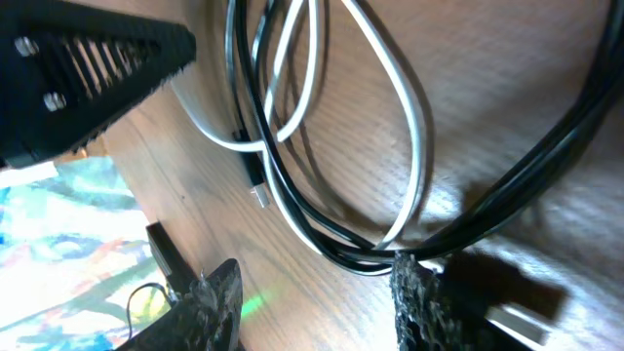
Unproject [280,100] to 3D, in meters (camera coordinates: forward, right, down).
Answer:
(0.155, -0.014, -0.036)

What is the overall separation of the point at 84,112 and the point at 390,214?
131 millimetres

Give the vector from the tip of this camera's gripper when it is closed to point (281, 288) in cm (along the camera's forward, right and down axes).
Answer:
(12.4, -1.9, 4.4)

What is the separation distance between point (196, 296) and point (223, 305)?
0.02 m

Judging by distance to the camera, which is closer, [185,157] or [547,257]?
[547,257]

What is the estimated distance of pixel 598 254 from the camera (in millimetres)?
76

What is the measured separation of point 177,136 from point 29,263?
2.638 ft

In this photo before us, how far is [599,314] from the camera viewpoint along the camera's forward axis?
0.260ft

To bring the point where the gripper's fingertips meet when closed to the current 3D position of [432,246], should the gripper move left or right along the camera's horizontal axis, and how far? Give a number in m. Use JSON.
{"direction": "right", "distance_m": 0.041}

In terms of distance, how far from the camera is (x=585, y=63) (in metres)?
0.07

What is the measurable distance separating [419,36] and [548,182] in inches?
2.07

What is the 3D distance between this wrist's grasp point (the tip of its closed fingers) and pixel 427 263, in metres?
0.05

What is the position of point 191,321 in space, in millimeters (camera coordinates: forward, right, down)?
(68, -25, 32)

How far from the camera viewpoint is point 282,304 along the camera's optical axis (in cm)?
22.6

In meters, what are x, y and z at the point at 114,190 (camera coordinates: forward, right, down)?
(0.821, -0.508, 0.043)

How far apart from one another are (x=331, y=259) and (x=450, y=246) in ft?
0.19

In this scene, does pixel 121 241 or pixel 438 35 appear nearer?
pixel 438 35

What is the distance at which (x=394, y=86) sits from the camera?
10.4cm

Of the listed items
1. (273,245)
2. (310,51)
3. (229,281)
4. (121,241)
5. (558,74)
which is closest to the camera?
(558,74)

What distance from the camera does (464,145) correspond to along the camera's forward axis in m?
0.09

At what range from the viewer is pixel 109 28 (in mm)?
130

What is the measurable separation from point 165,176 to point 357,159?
0.31m

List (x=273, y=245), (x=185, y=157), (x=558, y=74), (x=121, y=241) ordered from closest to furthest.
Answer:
1. (x=558, y=74)
2. (x=273, y=245)
3. (x=185, y=157)
4. (x=121, y=241)

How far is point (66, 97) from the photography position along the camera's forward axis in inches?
4.95

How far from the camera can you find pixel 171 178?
14.03 inches

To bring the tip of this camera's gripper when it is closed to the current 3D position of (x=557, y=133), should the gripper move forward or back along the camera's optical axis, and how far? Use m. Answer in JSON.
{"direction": "back", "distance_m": 0.021}
